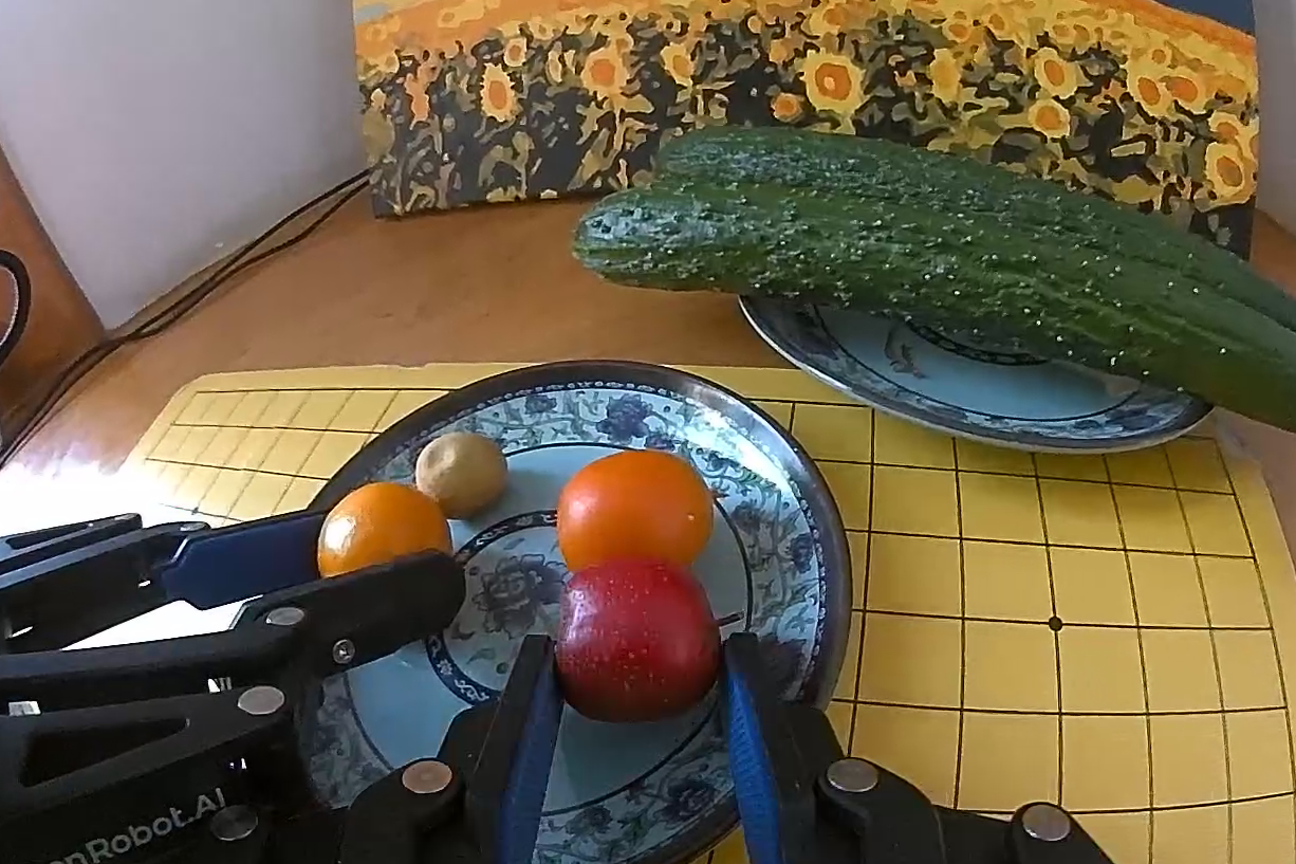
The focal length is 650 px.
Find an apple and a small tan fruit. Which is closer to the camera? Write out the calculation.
Apple: pixel (640, 632), depth ≈ 10.9 cm
Small tan fruit: pixel (458, 470), depth ≈ 16.4 cm
Depths: 10.9 < 16.4
Closer: apple
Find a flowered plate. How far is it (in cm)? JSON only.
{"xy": [992, 393], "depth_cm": 17.1}
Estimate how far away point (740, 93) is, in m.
0.261
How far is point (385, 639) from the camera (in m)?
0.122
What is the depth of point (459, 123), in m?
0.313
